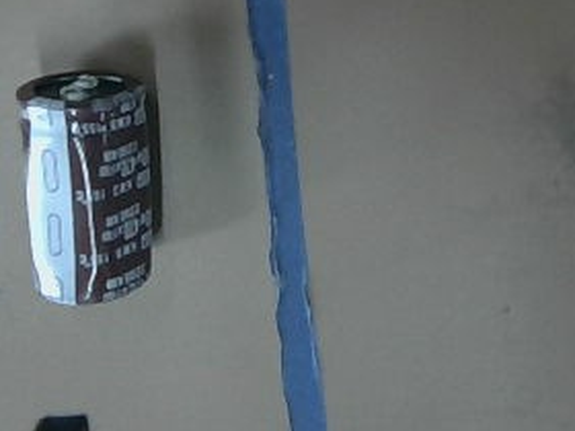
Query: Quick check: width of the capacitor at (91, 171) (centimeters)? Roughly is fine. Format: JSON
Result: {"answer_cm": 3}
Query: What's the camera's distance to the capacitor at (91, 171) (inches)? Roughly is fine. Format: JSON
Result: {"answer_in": 9}
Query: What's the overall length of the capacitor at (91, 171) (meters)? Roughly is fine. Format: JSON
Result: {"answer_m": 0.05}
